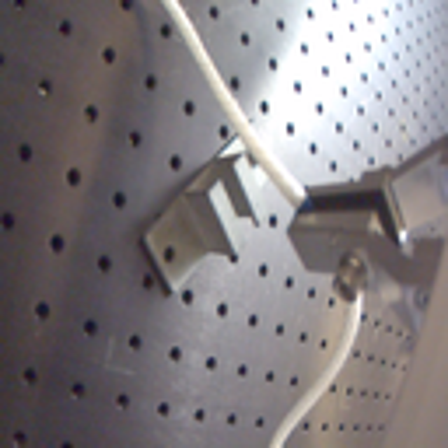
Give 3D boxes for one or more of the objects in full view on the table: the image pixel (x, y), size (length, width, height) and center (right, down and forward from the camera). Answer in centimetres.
- silver metal bracket: [211, 215], [7.6, 3.5, 2.9], [-0.3, -0.4, 19.4] cm

